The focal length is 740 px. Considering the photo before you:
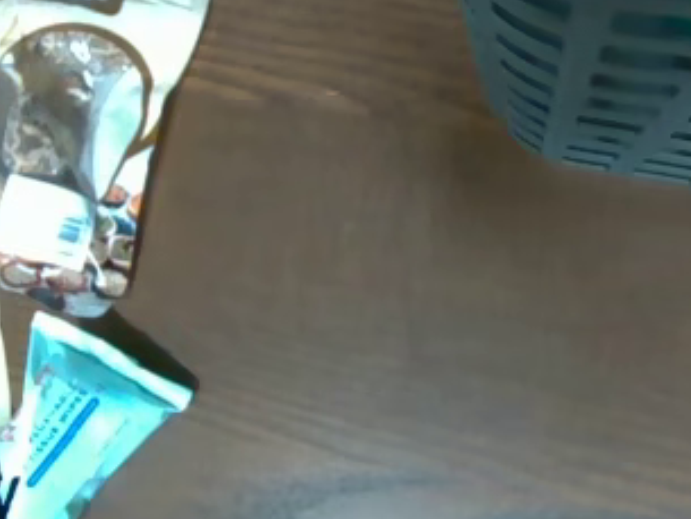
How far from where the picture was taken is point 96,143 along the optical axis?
1.315 feet

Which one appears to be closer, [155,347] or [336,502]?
[336,502]

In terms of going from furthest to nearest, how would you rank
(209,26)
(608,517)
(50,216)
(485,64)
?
(209,26), (50,216), (608,517), (485,64)

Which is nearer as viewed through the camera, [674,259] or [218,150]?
[674,259]

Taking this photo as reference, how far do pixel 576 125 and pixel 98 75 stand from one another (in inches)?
10.18

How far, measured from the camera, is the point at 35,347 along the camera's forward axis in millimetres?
368

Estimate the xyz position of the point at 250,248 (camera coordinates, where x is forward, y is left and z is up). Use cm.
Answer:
(39.9, 5.1, 0.7)

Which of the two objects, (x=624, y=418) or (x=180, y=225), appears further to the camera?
(x=180, y=225)

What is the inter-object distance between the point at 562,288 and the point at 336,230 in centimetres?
12.0

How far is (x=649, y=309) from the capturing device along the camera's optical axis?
0.362 m

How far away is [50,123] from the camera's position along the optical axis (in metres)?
0.388

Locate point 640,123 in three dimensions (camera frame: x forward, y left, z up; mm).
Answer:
(257, -104, 48)

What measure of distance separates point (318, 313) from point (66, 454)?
0.139m

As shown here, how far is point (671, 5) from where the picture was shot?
159 millimetres

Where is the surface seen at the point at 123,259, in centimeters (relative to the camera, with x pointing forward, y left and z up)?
(40.0, 12.0, 0.0)

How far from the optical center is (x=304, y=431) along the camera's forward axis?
14.93 inches

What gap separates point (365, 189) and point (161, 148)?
0.120 m

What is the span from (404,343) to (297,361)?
0.056 m

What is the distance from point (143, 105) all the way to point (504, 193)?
0.667 feet

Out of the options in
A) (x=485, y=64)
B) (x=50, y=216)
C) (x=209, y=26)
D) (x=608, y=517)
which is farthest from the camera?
(x=209, y=26)

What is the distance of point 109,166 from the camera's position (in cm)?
40.2

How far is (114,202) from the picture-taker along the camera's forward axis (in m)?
0.401

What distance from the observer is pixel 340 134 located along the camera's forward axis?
0.401 meters
